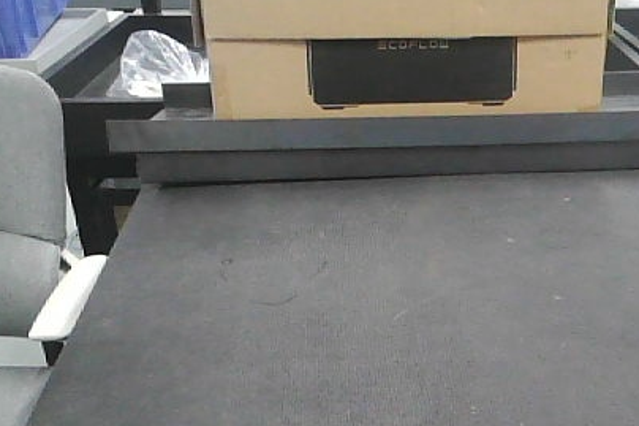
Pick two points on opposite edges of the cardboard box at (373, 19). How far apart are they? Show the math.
Physical size ≈ 45.0 cm
Endpoints: (203, 19), (608, 19)
Size in pixels = 608 - 203 = 405 px
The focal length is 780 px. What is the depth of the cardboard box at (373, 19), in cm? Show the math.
Depth = focal length * physical size / size in pixels = 780 * 45.0 / 405 = 86.7 cm
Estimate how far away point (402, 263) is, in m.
0.760
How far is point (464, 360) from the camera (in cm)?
62.5
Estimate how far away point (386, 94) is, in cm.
89.4
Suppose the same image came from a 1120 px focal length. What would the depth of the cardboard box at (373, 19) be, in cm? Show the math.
Depth = focal length * physical size / size in pixels = 1120 * 45.0 / 405 = 124.4 cm
